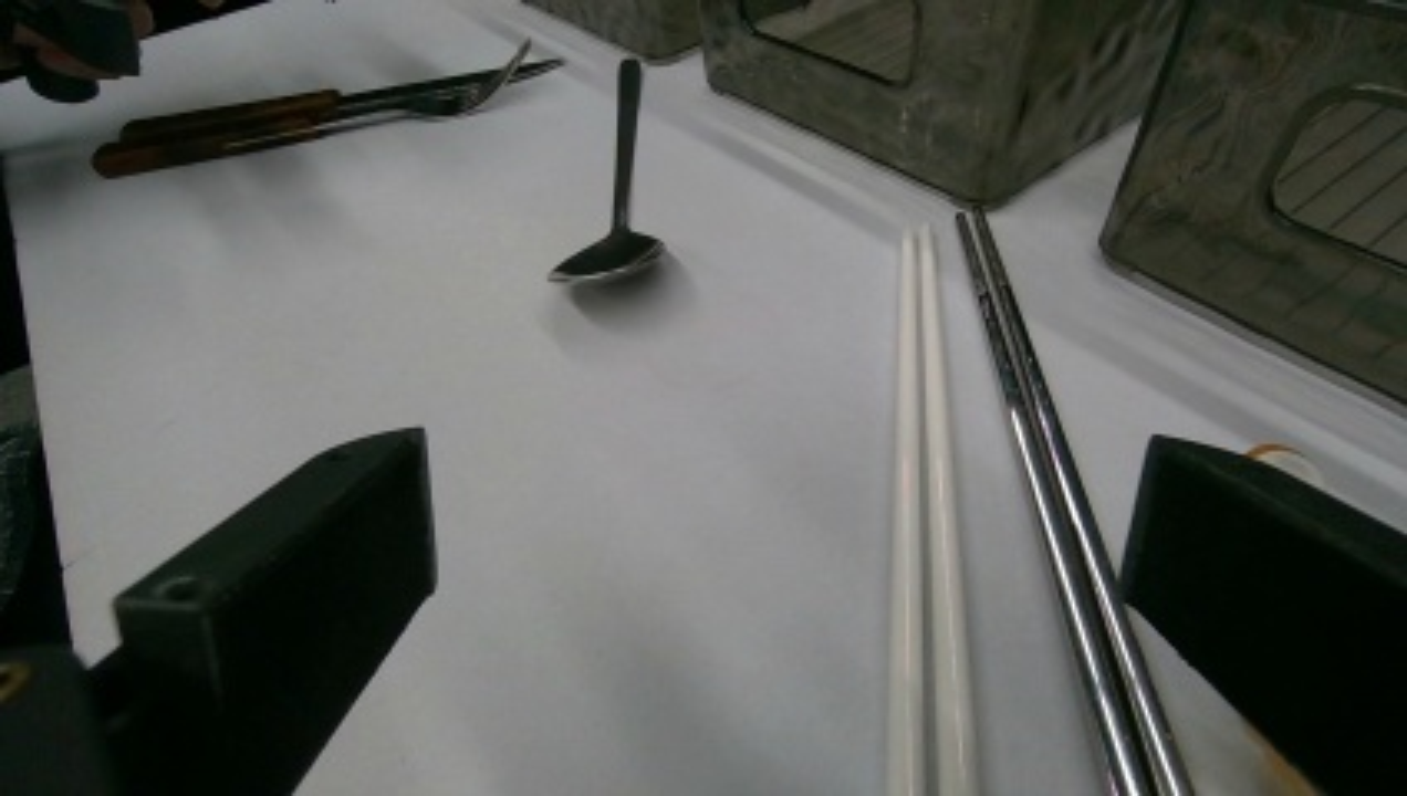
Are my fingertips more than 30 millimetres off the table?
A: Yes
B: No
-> A: Yes
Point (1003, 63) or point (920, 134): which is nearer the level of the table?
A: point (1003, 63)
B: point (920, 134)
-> B: point (920, 134)
